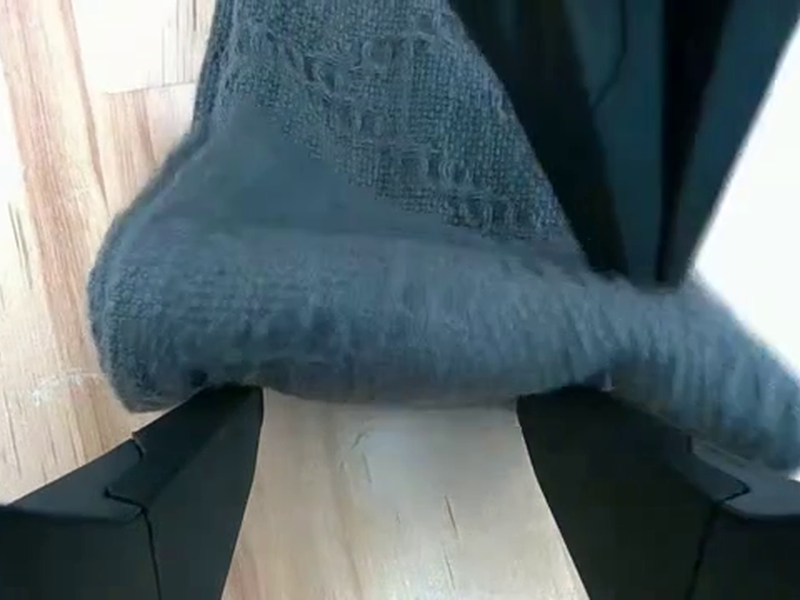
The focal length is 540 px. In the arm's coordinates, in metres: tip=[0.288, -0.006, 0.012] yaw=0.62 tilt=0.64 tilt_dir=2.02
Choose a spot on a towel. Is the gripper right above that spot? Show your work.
Towel: pixel (367, 250)
Going straight down, the gripper lands at: (398, 393)
Error right in the picture ≈ -0.009 m
Error up in the picture ≈ 0.024 m
Picture right, in the arm's axes = (cos(yaw), sin(yaw)) = (cos(0.62), sin(0.62)) = (0.814, 0.581)
Picture up, in the arm's axes = (-sin(yaw), cos(yaw)) = (-0.581, 0.814)
Move = error right × picture right + error up × picture up = -0.009 × (0.814, 0.581) + 0.024 × (-0.581, 0.814) = (-0.021, 0.014) m
Target = tip + move = (0.288, -0.006) + (-0.021, 0.014) = (0.267, 0.008) m
Length of the move = √((-0.021)² + 0.014²) = 0.025 m
Lined up (within 0.02 m)? 0.025 ≥ 0.02, so no
